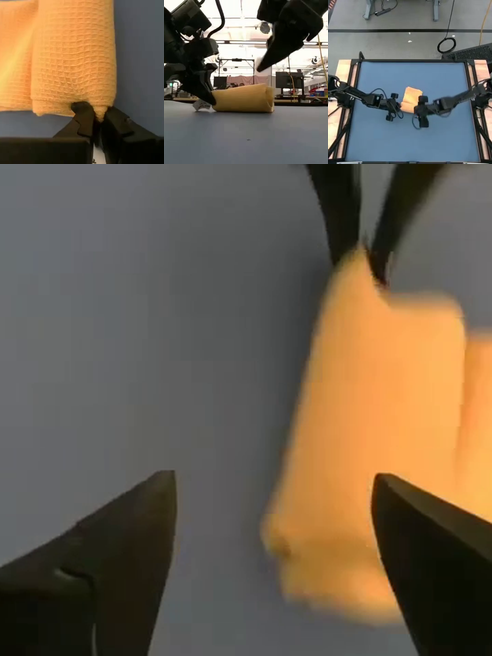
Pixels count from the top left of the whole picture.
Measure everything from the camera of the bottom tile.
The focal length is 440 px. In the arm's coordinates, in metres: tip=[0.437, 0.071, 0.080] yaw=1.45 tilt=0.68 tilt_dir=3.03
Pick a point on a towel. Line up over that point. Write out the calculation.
Towel: at (382, 396)
Going straight down, the gripper lands at: (263, 517)
Offset right in the picture ≈ 0.048 m
Offset up in the picture ≈ 0.045 m
Picture right, in the arm's axes = (cos(yaw), sin(yaw)) = (cos(1.45), sin(1.45)) = (0.121, 0.993)
Picture up, in the arm's axes = (-sin(yaw), cos(yaw)) = (-0.993, 0.121)
Move = offset right × picture right + offset up × picture up = 0.048 × (0.121, 0.993) + 0.045 × (-0.993, 0.121) = (-0.039, 0.053) m
New position = tip + move = (0.437, 0.071) + (-0.039, 0.053) = (0.398, 0.124) m
Distance to move = √((-0.039)² + 0.053²) = 0.066 m
Lined up before moving (within 0.02 m)? 0.066 ≥ 0.02, so no
